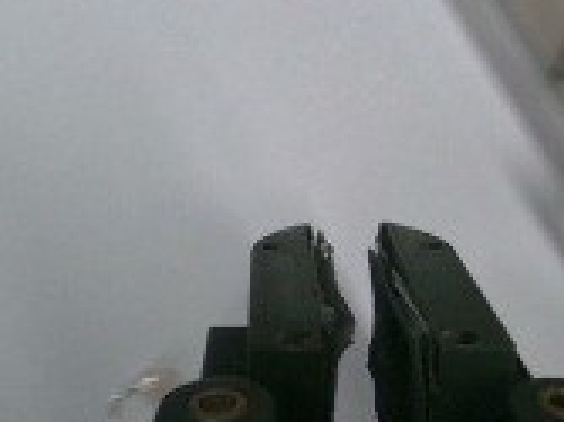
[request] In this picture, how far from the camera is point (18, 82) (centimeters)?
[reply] I'd say 15.8 cm.
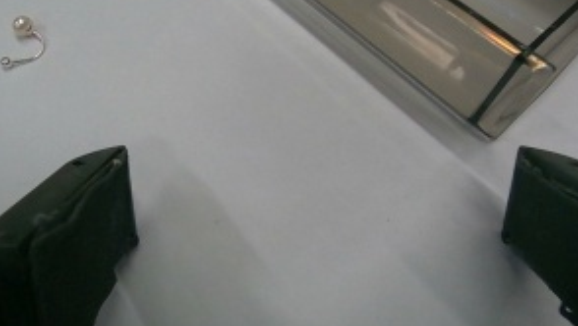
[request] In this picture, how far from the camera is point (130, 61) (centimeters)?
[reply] I'd say 12.2 cm.
